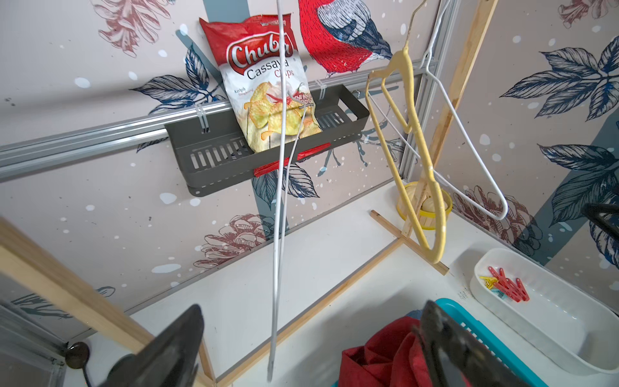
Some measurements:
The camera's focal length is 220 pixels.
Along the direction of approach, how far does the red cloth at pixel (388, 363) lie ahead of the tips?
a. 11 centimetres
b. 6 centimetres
a
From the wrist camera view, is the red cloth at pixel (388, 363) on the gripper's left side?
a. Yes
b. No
b
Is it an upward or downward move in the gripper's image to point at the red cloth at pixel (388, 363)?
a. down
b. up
a
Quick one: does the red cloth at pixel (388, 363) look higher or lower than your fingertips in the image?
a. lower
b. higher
a
